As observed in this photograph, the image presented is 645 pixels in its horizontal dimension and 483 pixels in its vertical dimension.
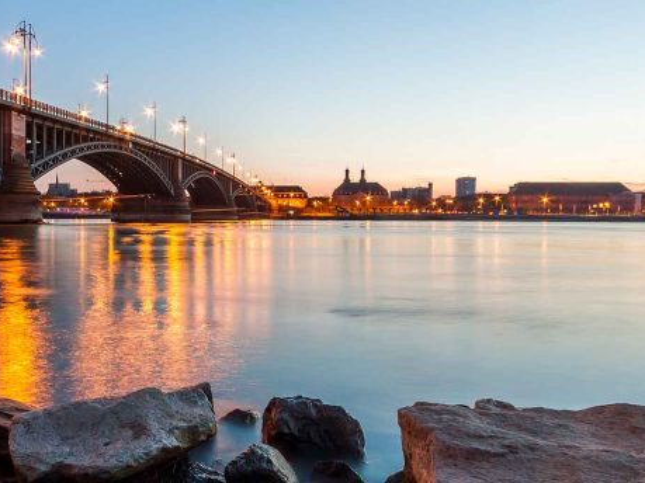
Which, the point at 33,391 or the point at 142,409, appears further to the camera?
the point at 33,391

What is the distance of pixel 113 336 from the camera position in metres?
10.8

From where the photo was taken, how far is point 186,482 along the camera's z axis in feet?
15.8

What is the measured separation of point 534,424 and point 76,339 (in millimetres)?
6791

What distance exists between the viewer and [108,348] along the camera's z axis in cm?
978

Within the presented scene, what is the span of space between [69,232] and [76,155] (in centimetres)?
1351

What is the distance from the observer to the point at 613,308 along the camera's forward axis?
17.0 meters

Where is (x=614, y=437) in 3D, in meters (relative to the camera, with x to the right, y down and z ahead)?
(1.75, 1.19, 5.34)

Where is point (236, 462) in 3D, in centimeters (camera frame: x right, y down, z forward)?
(-52, 134, 492)

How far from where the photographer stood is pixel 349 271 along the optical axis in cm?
2599

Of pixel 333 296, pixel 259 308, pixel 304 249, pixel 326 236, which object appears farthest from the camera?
pixel 326 236

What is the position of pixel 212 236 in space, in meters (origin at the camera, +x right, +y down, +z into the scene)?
(-7.61, -0.34, 56.42)

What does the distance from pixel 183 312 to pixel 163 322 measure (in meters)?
1.39

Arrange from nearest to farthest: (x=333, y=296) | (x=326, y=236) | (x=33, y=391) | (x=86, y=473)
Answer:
(x=86, y=473), (x=33, y=391), (x=333, y=296), (x=326, y=236)

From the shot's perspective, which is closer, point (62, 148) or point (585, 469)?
point (585, 469)

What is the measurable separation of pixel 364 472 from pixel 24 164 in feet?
209

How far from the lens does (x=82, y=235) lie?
5660 centimetres

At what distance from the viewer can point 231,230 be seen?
72644 millimetres

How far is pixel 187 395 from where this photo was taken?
6.13m

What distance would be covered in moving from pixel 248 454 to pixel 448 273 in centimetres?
2177

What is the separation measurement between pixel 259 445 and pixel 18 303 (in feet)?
34.9

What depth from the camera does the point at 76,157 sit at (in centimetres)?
7522

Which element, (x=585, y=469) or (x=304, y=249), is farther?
(x=304, y=249)
